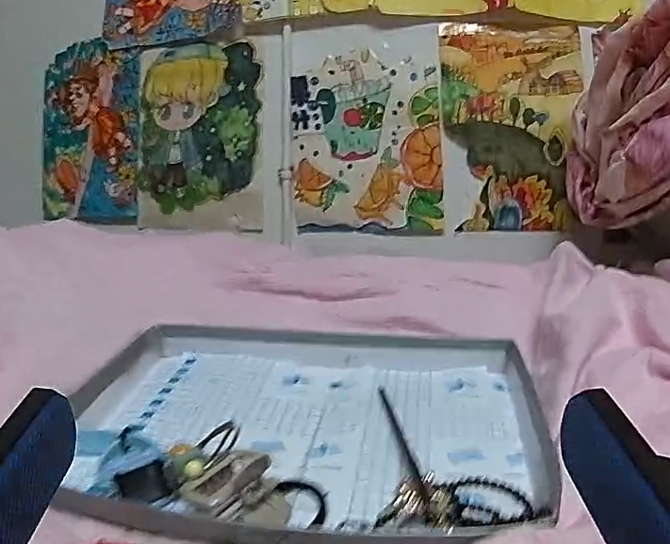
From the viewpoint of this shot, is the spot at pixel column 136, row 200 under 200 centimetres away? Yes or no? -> Yes.
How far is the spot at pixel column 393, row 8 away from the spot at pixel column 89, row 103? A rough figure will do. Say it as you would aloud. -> Sixty-four centimetres.
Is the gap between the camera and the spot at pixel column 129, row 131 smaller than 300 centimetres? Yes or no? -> Yes.
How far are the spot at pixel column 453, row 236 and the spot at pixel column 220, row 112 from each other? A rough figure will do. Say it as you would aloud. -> Forty-eight centimetres.
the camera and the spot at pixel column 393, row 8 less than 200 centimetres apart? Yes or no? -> Yes.
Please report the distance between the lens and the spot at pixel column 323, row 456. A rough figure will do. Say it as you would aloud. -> Forty-one centimetres.
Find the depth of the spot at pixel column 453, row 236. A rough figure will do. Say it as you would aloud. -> Ninety-eight centimetres.
